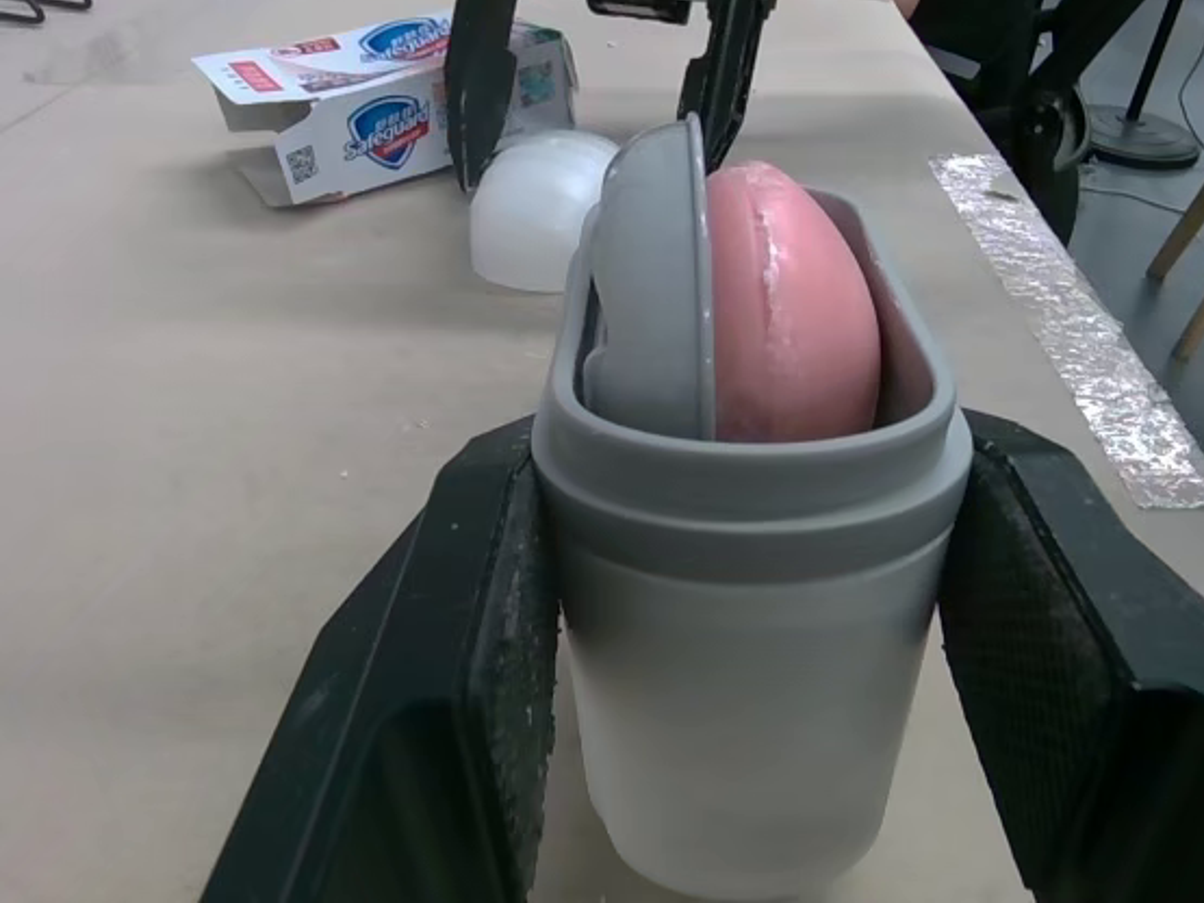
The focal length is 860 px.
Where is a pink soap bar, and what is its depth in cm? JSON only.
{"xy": [792, 304], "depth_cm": 7.8}
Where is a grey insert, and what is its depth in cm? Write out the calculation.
Position in the image: (654, 283)
Edge pixels: (593, 281), (710, 277)
Size in the image = sqrt((710 - 593)^2 + (281 - 277)^2) = 117 px
Real size ≈ 1.1 cm
Depth = focal length * real size / size in the image = 860 * 1.1 / 117 = 8.1 cm
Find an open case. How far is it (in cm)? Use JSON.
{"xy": [747, 578], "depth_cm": 6.9}
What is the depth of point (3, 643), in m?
0.151
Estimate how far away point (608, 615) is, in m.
0.077
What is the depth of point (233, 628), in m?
0.157
